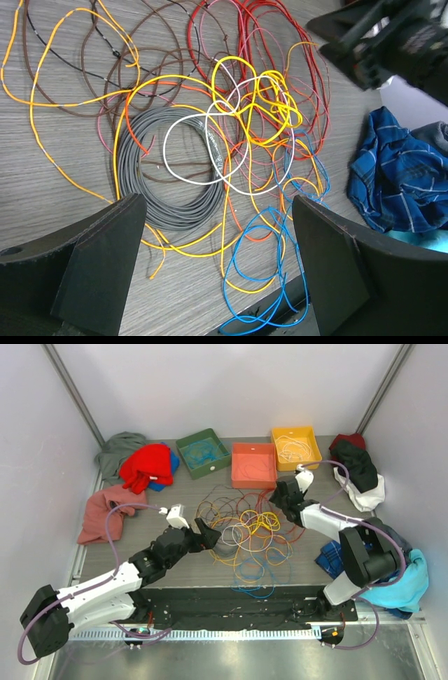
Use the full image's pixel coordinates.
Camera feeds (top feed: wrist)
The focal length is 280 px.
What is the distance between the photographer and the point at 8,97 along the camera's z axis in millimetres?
199

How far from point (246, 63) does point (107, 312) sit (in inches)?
12.09

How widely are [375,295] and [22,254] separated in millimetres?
91

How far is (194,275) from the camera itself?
0.895 feet

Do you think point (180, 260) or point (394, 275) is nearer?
point (394, 275)

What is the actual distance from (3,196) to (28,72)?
0.314 feet

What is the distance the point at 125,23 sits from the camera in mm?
265

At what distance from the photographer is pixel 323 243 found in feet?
0.345

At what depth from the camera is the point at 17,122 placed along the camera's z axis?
0.657ft

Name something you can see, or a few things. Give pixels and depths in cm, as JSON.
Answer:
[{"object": "grey coil", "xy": [151, 175], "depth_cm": 25.9}]

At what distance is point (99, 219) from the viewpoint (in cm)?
10.4

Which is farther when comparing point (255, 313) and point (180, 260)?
point (255, 313)

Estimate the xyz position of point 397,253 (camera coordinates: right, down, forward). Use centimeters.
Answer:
(4.5, 2.2, 7.0)

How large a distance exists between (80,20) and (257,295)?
336 mm

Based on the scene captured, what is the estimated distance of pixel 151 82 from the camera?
0.886 ft

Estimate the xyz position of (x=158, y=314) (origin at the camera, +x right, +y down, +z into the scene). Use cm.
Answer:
(-5.9, 13.0, 24.5)

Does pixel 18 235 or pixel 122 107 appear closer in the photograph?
pixel 18 235

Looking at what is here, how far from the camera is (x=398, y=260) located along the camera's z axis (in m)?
0.063
